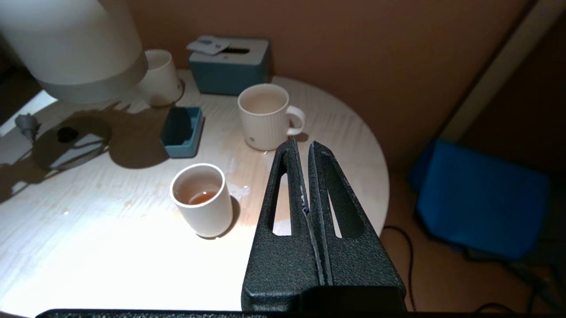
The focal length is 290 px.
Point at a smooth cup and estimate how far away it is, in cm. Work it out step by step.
Position in the image: (160, 87)
Edges: (147, 50), (166, 105)
Span in pixels = √((166 − 147)² + (105 − 50)²) = 58 px
Real span ≈ 13.0 cm
Distance = focal length × real span / span in pixels = 290 × 13.0 / 58 = 65.0 cm
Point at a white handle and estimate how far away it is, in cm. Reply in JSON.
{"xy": [293, 111], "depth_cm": 51.1}
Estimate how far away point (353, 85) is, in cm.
73.4
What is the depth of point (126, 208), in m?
0.478
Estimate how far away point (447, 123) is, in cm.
77.1
